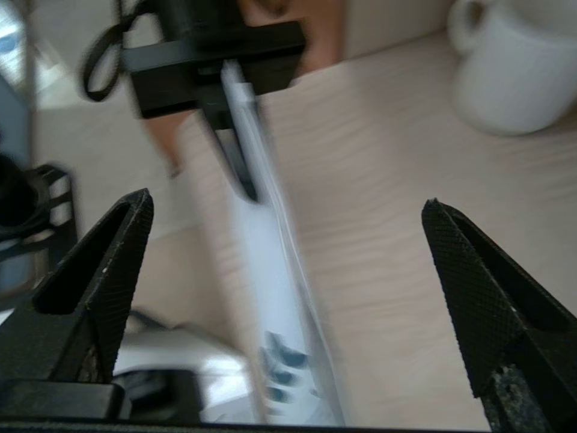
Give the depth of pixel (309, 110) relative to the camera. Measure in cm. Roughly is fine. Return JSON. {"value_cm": 38}
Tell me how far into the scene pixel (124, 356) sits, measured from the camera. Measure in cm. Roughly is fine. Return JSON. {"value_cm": 78}
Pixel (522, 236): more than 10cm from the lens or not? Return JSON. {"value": true}
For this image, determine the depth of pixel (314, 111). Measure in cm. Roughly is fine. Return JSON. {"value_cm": 38}
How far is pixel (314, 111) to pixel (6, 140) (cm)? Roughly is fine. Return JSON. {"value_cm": 141}
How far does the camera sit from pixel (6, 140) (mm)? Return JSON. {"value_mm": 1313}
